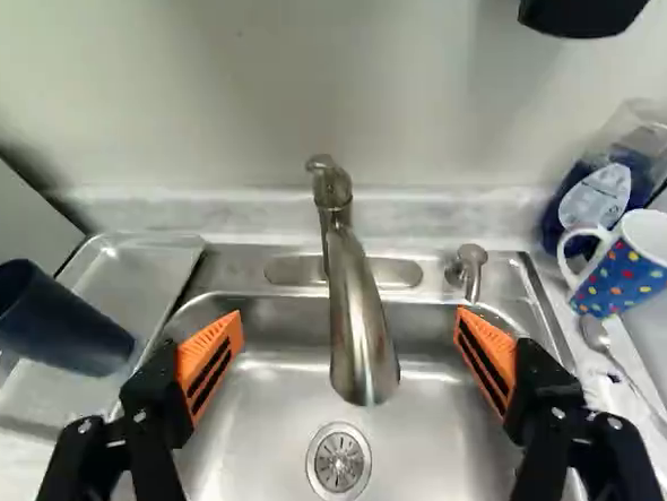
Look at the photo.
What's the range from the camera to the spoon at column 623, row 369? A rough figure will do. 31 centimeters
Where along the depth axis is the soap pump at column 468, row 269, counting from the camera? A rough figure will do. 39 centimeters
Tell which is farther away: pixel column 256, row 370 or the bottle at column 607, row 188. pixel column 256, row 370
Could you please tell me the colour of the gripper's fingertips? The gripper's fingertips are orange with black slots.
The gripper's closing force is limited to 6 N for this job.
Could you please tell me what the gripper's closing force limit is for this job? The gripper's closing force limit is 6 N.
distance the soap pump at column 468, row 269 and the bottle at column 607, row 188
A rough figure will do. 19 centimeters
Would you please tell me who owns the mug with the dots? Sorry, the photo can't show that.
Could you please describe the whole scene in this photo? The photo looks down at a stainless steel sink with a metal faucet in the middle and a pale wall behind it. A dark cup lies tilted in a metal tray on the left, while a patterned mug, a spoon and a container of blue liquid are on the right. Two orange and black gripper fingers reach in from the lower part of the view.
